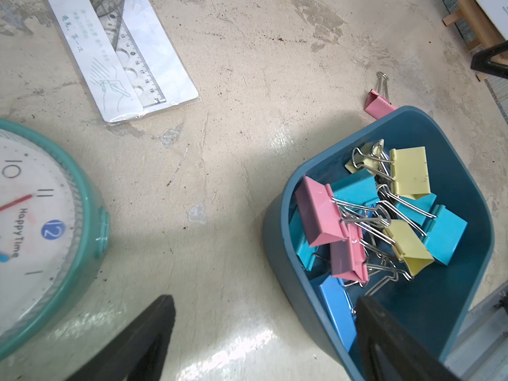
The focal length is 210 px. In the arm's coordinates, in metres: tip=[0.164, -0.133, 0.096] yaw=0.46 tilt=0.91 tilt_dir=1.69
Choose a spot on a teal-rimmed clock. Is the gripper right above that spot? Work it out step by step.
Teal-rimmed clock: pixel (22, 231)
Spot straight below the gripper: (231, 293)
Error right in the picture ≈ -0.114 m
Error up in the picture ≈ 0.032 m
Picture right, in the arm's axes = (cos(yaw), sin(yaw)) = (cos(0.46), sin(0.46)) = (0.896, 0.444)
Picture up, in the arm's axes = (-sin(yaw), cos(yaw)) = (-0.444, 0.896)
Move = error right × picture right + error up × picture up = -0.114 × (0.896, 0.444) + 0.032 × (-0.444, 0.896) = (-0.116, -0.022) m
Goal = tip + move = (0.164, -0.133) + (-0.116, -0.022) = (0.048, -0.155) m
Length of the move = √((-0.116)² + (-0.022)²) = 0.118 m
Lined up (within 0.02 m)? 0.118 ≥ 0.02, so no
